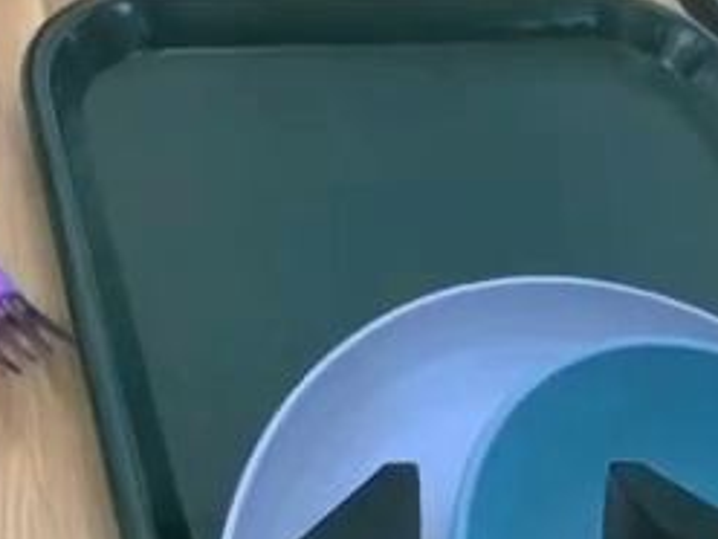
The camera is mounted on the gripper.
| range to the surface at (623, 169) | 451 mm |
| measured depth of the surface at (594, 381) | 269 mm |
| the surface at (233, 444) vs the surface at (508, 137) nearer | the surface at (233, 444) |
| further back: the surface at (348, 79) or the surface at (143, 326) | the surface at (348, 79) |
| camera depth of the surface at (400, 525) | 85 mm |
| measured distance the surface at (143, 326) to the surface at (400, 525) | 260 mm |
